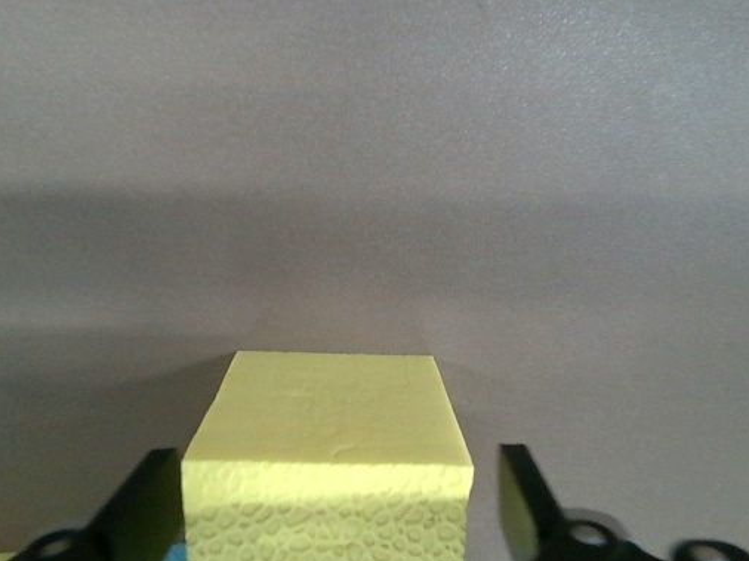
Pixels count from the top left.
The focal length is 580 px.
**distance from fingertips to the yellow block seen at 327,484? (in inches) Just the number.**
2.1

